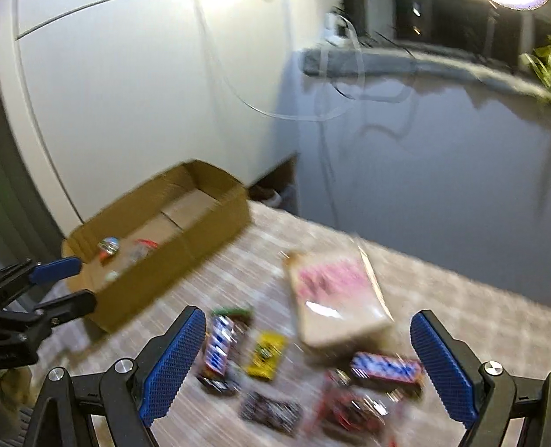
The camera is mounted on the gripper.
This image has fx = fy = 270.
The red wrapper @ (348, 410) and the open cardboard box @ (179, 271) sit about 24.0 cm from each other.
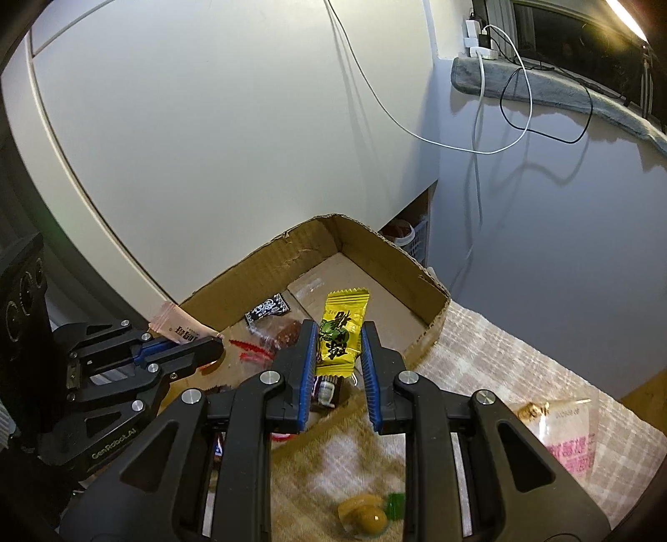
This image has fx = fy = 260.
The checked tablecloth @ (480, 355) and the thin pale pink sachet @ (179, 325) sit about 23.7 cm from each other.
